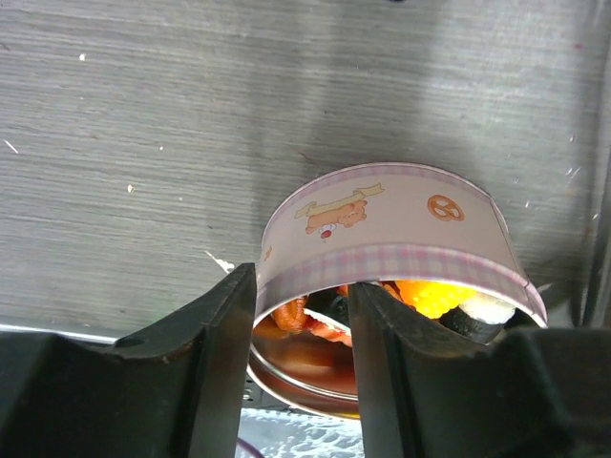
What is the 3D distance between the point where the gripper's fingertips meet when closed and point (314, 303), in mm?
33

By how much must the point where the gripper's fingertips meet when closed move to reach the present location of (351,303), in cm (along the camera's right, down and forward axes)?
(1.9, 1.0, -1.3)

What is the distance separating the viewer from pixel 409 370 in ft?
0.217

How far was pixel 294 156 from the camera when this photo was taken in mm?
170

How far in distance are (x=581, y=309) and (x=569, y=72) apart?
16.1 cm

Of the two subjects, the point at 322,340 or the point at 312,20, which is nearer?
the point at 312,20

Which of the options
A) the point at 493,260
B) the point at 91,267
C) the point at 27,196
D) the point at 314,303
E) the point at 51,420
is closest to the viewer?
the point at 51,420

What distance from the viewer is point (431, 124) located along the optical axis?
6.04 inches

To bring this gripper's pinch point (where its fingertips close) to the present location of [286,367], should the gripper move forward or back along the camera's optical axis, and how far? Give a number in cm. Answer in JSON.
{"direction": "forward", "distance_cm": 5.4}

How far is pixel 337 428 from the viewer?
399mm

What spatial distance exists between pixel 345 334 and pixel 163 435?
135 mm

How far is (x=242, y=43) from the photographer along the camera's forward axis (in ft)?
0.451

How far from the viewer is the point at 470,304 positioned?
0.566 ft

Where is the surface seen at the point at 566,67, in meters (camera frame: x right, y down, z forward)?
(0.094, -0.059, 0.134)

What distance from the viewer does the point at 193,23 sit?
0.134 metres

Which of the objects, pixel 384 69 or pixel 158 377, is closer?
pixel 158 377

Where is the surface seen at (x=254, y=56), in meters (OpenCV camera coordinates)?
(-0.019, -0.066, 0.141)

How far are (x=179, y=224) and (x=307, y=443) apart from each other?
352 millimetres

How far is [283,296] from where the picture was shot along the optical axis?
0.141 meters

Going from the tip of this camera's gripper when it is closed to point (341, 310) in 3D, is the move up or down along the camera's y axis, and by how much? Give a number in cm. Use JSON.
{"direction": "down", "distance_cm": 2.1}

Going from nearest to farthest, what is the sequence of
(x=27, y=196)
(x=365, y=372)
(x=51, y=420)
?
1. (x=51, y=420)
2. (x=365, y=372)
3. (x=27, y=196)

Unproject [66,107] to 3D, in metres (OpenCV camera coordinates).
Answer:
(-0.105, -0.054, 0.162)

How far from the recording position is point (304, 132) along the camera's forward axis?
0.161 m

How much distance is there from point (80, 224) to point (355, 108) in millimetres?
169

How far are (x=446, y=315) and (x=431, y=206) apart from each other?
0.213 feet

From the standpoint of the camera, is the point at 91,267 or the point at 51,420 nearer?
the point at 51,420

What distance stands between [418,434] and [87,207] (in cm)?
20.1
